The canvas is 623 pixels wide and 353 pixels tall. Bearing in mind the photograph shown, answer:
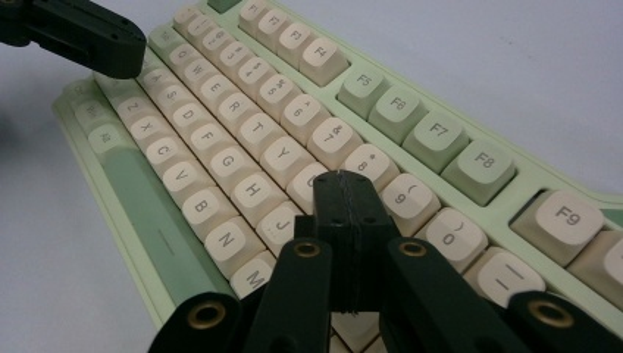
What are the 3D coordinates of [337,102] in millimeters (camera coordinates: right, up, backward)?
(12, 33, -144)

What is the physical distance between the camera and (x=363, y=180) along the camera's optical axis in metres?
0.11

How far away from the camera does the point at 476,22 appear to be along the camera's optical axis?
20.0 centimetres

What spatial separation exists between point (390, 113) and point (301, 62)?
54 millimetres

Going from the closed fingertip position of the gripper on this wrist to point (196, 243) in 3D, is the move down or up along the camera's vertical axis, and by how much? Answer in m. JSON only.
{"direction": "down", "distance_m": 0.019}

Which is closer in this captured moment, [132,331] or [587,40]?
[132,331]

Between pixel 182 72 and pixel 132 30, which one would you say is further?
pixel 182 72

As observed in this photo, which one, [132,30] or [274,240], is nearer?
[274,240]

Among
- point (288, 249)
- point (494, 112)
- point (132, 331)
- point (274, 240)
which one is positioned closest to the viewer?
point (288, 249)

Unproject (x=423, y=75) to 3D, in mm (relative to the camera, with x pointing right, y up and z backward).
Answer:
(65, 58, -184)

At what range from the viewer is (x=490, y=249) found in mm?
99

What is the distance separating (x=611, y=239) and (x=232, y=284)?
11.4 cm

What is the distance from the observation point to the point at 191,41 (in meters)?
0.18

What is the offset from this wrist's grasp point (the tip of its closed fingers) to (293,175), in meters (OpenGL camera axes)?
(-0.016, 0.007, -0.014)

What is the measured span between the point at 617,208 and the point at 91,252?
215mm

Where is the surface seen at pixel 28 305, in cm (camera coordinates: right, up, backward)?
(-13.0, -6.0, -14.7)

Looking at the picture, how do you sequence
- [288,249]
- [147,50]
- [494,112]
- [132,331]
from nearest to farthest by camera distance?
[288,249], [132,331], [494,112], [147,50]

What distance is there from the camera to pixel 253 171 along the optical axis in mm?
131

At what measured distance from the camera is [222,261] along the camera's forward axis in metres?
0.11

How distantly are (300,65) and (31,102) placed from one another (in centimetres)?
20.7

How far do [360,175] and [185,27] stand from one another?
0.15 metres

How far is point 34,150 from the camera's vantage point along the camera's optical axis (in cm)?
20.0

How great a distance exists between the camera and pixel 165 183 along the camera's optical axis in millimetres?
135

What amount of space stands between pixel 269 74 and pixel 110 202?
0.09 metres

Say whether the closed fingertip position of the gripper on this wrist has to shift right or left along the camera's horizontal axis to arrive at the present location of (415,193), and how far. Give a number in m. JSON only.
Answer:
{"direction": "right", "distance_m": 0.027}

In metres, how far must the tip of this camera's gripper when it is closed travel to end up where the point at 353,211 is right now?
0.03

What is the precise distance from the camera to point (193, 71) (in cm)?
16.8
